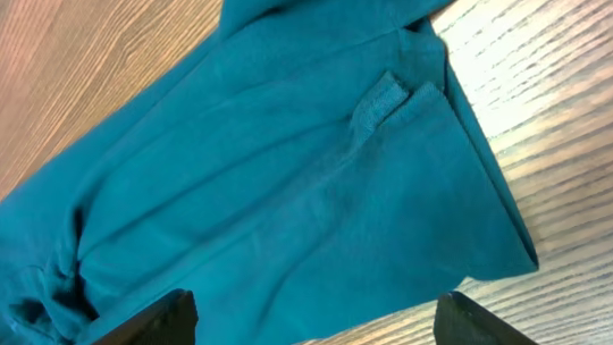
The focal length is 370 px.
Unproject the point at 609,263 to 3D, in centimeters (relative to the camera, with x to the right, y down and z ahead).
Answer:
(14.8, 4.5, 17.4)

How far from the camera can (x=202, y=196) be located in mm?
297

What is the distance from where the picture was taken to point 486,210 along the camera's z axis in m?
0.194

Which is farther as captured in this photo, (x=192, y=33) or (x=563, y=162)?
(x=192, y=33)

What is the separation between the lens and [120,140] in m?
0.305

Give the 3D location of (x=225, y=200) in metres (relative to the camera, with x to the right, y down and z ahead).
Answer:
(-0.062, 0.022, 0.286)

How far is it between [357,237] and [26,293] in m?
0.429

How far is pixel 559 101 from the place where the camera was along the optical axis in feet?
0.577

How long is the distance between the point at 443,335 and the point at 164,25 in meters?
0.301

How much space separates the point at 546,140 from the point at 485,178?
0.112 feet

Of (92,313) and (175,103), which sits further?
(92,313)

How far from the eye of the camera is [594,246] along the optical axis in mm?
176

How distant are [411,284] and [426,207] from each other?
49mm

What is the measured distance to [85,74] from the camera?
14.07 inches

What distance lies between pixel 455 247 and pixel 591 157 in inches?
3.14

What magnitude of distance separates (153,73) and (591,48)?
11.77 inches

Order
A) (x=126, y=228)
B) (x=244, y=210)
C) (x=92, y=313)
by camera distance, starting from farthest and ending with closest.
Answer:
1. (x=92, y=313)
2. (x=126, y=228)
3. (x=244, y=210)

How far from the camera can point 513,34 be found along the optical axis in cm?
18.2

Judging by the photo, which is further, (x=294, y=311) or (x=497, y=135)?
(x=294, y=311)

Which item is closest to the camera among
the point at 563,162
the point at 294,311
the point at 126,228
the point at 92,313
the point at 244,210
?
the point at 563,162

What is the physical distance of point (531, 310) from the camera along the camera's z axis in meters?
0.193

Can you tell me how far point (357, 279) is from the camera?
0.232 metres

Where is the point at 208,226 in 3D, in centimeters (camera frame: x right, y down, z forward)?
(-7.9, 4.3, 29.8)
